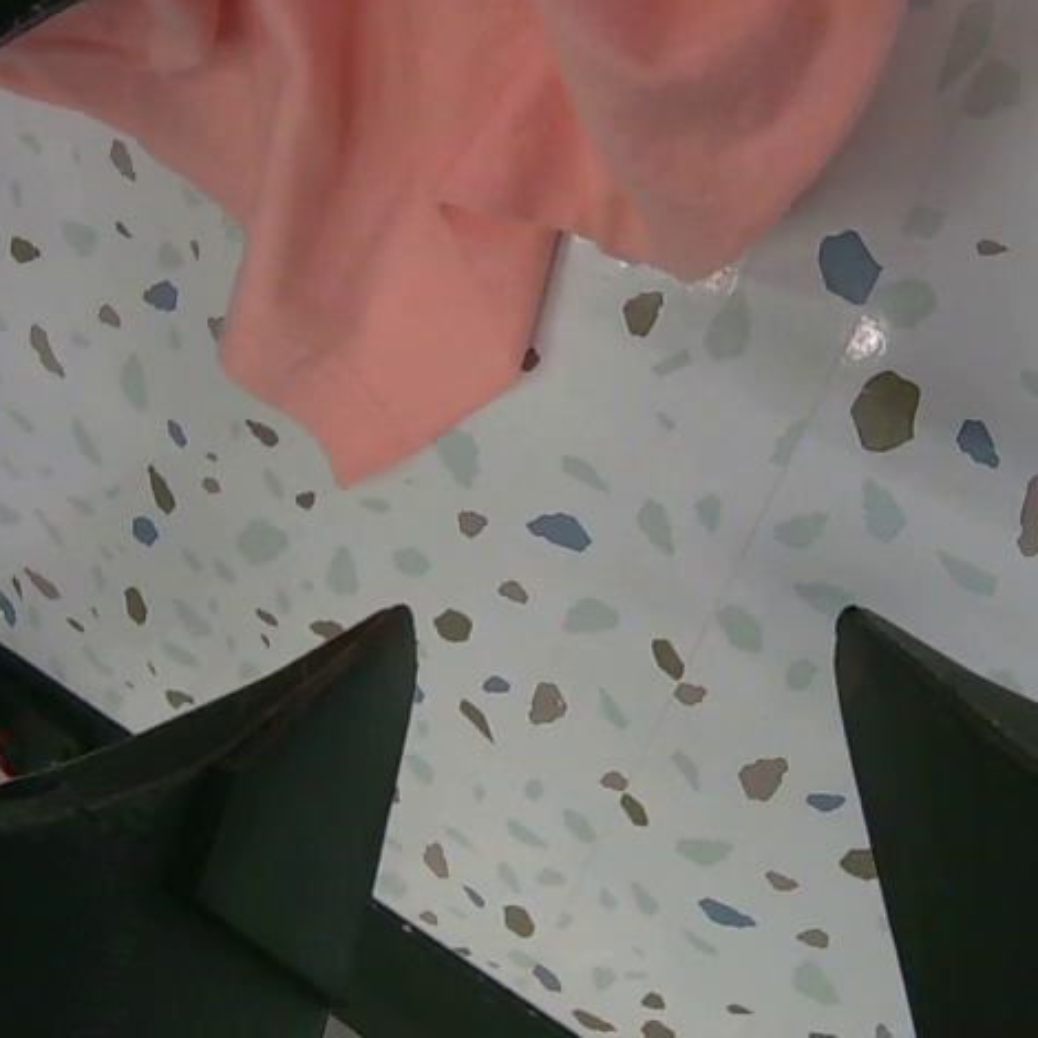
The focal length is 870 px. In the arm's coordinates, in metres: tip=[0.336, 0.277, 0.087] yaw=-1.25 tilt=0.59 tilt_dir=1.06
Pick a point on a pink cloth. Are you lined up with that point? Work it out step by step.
Pink cloth: pixel (405, 133)
Spot straight below the gripper: (753, 472)
Gap right in the picture ~ -0.090 m
Gap up in the picture ~ 0.075 m
Picture right, in the arm's axes = (cos(yaw), sin(yaw)) = (cos(-1.25), sin(-1.25)) = (0.315, -0.949)
Picture up, in the arm's axes = (-sin(yaw), cos(yaw)) = (0.949, 0.315)
Move = gap right * picture right + gap up * picture up = -0.090 * (0.315, -0.949) + 0.075 * (0.949, 0.315) = (0.043, 0.109) m
New position = tip + move = (0.336, 0.277) + (0.043, 0.109) = (0.379, 0.386) m
Length of the move = sqrt(0.043**2 + 0.109**2) = 0.117 m
Lined up (within 0.02 m)? 0.117 >= 0.02, so no
